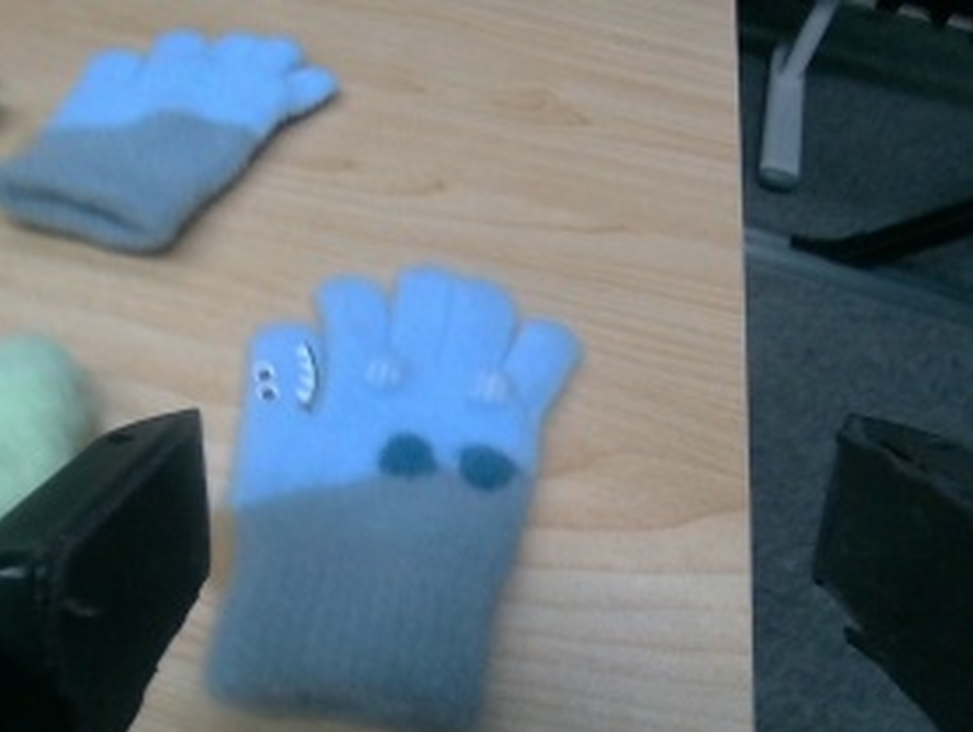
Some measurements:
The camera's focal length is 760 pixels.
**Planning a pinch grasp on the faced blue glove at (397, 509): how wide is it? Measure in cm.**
7.0 cm

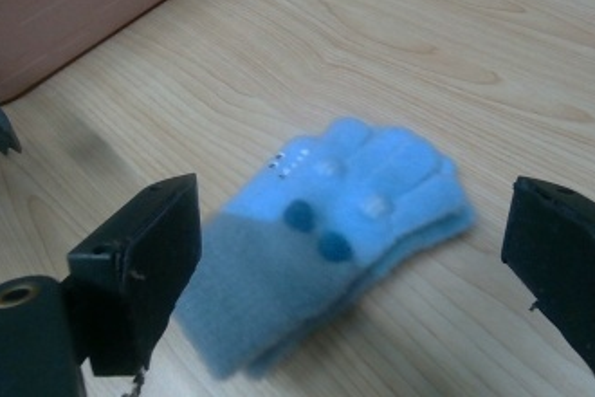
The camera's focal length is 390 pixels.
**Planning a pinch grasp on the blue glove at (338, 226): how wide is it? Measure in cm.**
7.1 cm

